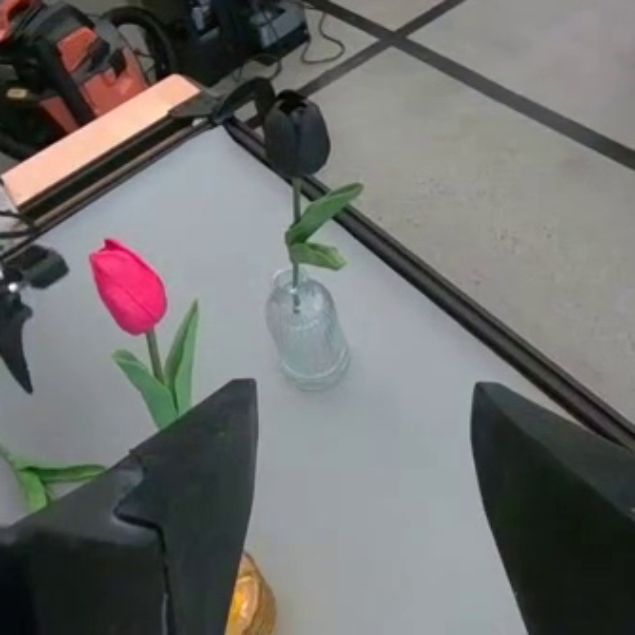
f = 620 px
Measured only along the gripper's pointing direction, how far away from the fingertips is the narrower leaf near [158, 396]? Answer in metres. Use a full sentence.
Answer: Measured along the approach axis, the fingertips are short of the narrower leaf near [158, 396] by 0.172 metres.
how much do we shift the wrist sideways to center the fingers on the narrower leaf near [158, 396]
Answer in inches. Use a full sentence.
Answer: The lateral offset of the narrower leaf near [158, 396] from the gripper fingertips is 3.4 inches to the left.
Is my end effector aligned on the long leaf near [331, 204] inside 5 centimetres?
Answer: Yes.
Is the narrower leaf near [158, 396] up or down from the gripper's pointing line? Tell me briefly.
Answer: Move the gripper down.
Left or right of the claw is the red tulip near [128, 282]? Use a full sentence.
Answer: Measured against the claw, the red tulip near [128, 282] lies left.
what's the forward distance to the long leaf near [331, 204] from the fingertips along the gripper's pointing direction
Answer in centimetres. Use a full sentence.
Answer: Moving straight along its axis, the tool tip reaches the level of the long leaf near [331, 204] after 27.2 centimetres.
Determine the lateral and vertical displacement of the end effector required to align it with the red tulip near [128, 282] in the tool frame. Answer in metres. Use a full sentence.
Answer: It's 0.094 metres to the left and 0.036 metres down in the gripper's frame.
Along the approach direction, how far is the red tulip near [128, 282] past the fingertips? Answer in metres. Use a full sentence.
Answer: Along the gripper's pointing direction, the red tulip near [128, 282] lies ahead of the fingertips by 0.168 metres.
